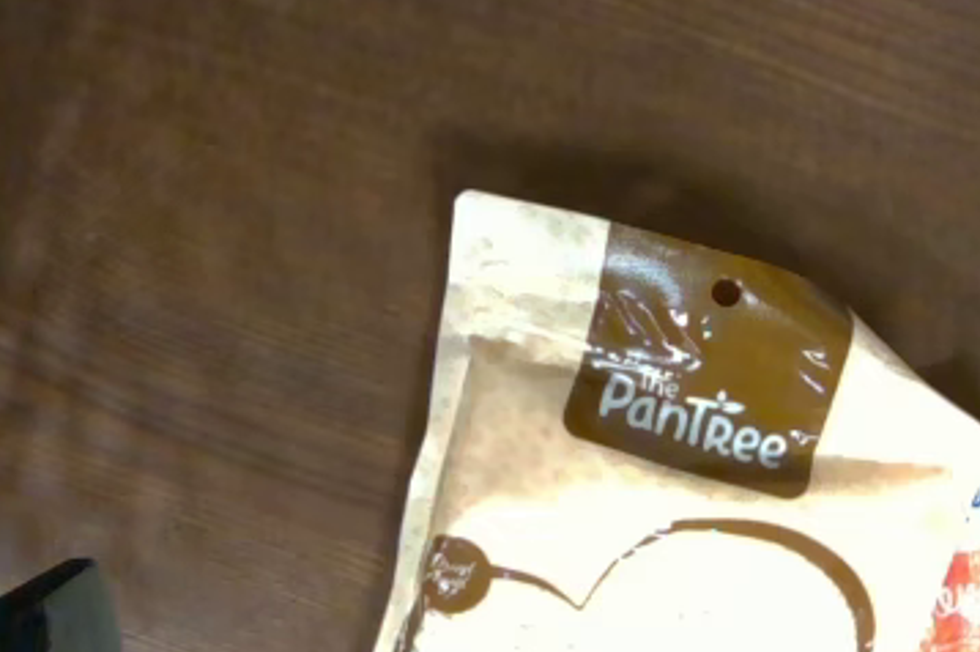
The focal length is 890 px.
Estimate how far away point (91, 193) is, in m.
0.277
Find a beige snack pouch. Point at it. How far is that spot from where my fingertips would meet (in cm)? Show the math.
Where the fingertips would meet: at (552, 605), depth ≈ 9.5 cm
Beige snack pouch: at (696, 469), depth ≈ 24.6 cm
Forward = object depth - fingertip depth = 24.6 - 9.5 = 15.1 cm
Right of the fingertips ≈ 3.8 cm
Down from the fingertips ≈ 1.6 cm
Distance = √(forward² + right² + down²) = √(15.1² + 3.8² + 1.6²) = 15.7 cm
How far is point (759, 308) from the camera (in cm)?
23.8
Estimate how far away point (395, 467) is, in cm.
27.2
